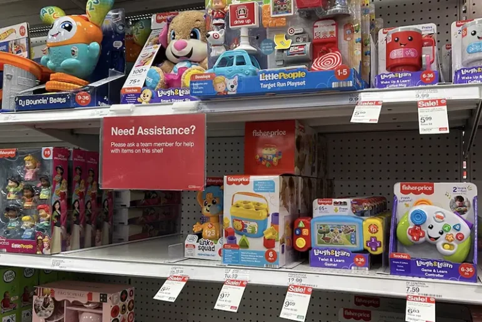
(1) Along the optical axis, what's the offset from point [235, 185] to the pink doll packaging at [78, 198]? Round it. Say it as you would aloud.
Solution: twenty-three centimetres
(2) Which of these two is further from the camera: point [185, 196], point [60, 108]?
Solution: point [185, 196]
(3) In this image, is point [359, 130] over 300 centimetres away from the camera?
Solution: no
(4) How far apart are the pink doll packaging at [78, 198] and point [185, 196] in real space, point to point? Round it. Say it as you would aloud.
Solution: thirty-seven centimetres
